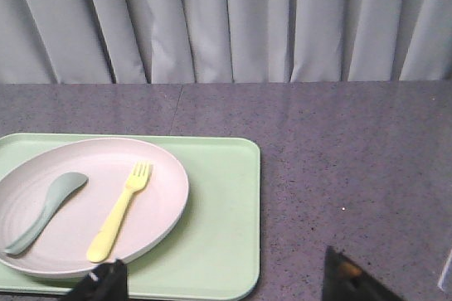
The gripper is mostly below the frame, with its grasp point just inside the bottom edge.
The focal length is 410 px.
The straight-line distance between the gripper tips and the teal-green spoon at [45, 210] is 398 mm.
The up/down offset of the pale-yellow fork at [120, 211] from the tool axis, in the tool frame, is 131 mm down.
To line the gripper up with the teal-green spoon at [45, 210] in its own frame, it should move 197 mm left and 127 mm down.
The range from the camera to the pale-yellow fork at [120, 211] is 468 mm.
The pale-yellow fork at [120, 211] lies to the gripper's left.
